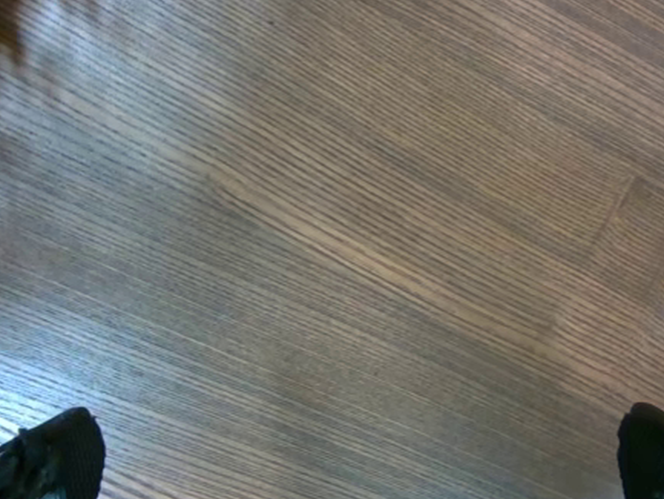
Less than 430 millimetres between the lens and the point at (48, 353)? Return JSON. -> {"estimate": true}
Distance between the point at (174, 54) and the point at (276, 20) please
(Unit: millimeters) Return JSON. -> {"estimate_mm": 43}
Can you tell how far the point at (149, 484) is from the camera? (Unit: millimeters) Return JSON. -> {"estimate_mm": 217}
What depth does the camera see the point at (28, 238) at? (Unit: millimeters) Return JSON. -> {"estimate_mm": 205}
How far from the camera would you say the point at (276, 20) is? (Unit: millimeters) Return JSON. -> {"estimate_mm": 206}
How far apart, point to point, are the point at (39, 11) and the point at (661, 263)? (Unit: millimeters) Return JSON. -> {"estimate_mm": 288}
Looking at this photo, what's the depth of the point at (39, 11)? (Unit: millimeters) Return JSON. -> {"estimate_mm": 200}
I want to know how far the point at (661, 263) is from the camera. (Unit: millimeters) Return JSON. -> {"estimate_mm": 225}
